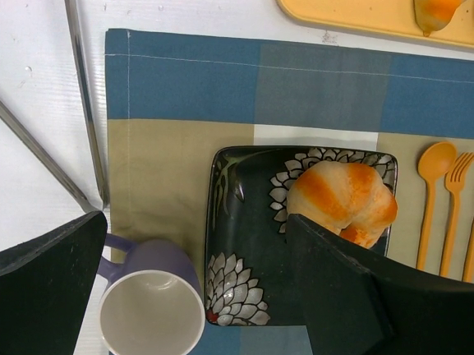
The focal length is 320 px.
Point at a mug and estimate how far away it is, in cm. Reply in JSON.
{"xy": [151, 316], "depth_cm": 29.6}
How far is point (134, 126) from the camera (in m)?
0.31
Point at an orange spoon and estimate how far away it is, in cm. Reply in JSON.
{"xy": [436, 162], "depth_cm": 34.4}
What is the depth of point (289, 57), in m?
0.32
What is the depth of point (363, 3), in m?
0.31
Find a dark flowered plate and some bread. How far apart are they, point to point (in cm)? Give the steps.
Dark flowered plate: at (250, 260), depth ~ 34.4 cm
Bread: at (343, 196), depth ~ 28.8 cm
Offset in the image plane ~ 10.5 cm
Depth offset = 34.4 - 28.8 = 5.6 cm
Straight-line distance = sqrt(offset in the image plane**2 + depth offset**2) = sqrt(10.5**2 + 5.6**2) = 11.9 cm
